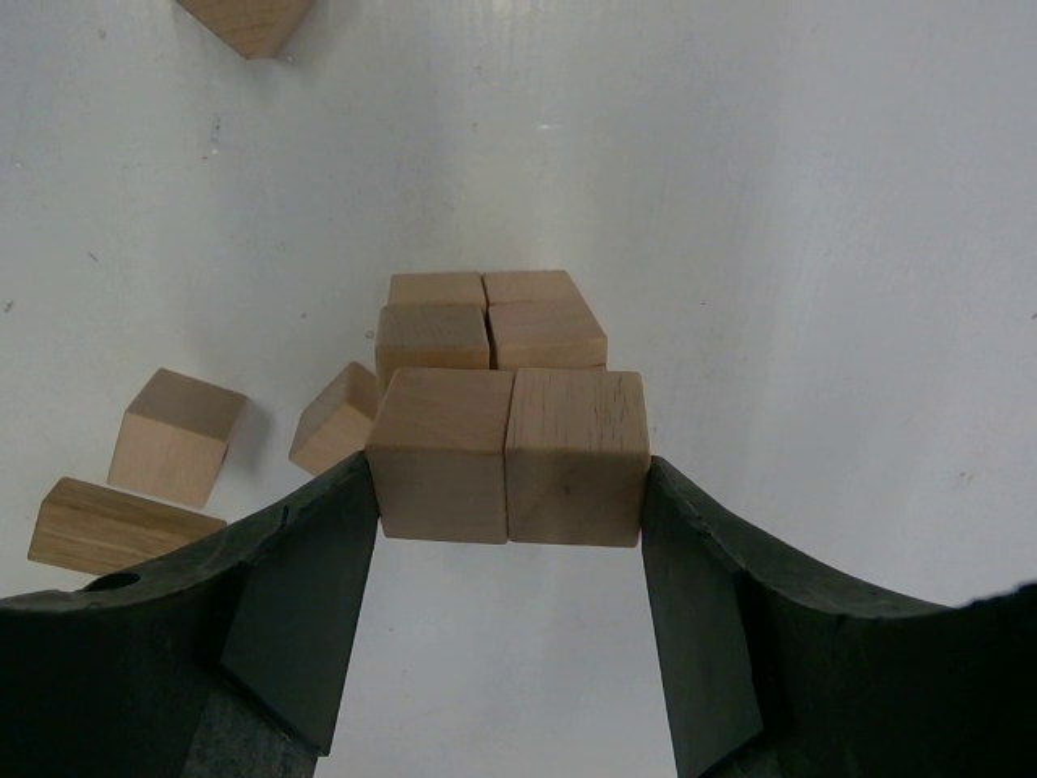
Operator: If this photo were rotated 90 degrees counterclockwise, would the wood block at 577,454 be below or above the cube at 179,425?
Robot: Above
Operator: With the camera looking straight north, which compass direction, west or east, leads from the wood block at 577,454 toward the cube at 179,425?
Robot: West
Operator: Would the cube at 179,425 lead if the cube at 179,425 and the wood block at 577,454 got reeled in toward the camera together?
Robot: No
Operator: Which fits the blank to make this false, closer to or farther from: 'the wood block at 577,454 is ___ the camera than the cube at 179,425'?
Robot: Farther from
